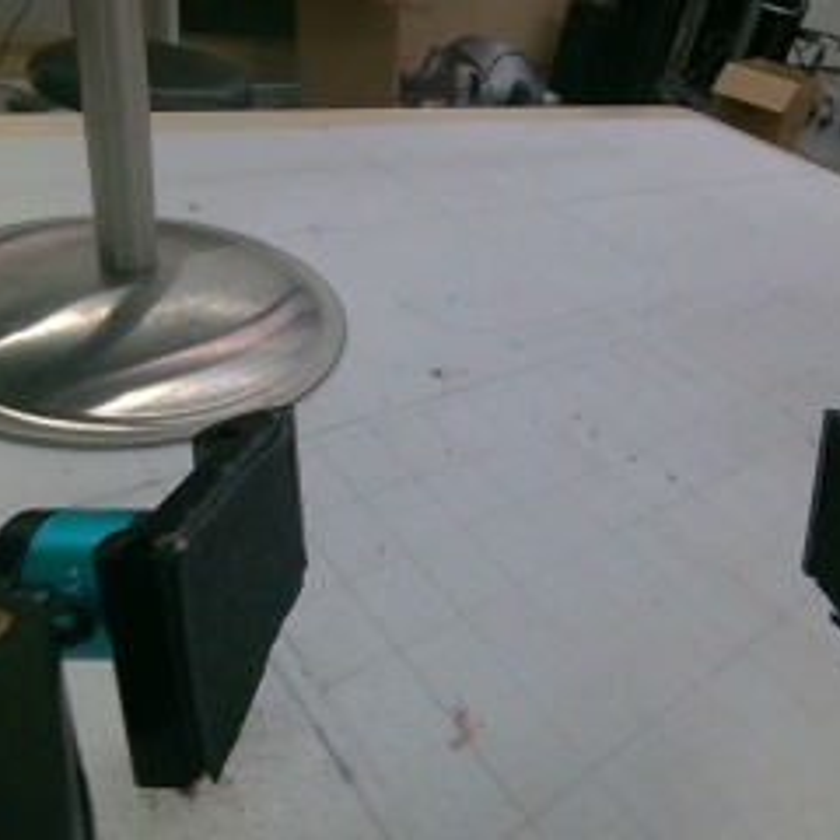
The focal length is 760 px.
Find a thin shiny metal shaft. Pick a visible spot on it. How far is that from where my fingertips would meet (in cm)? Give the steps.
Where the fingertips would meet: at (548, 470), depth ≈ 11.4 cm
Thin shiny metal shaft: at (134, 253), depth ≈ 25.2 cm
Forward = object depth - fingertip depth = 25.2 - 11.4 = 13.8 cm
Right of the fingertips ≈ -12.6 cm
Down from the fingertips ≈ -6.3 cm
Total distance = √(forward² + right² + down²) = √(13.8² + (-12.6)² + (-6.3)²) = 19.7 cm
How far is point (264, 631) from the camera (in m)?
0.086
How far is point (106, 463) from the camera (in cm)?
20.9
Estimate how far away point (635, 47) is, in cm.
293.1
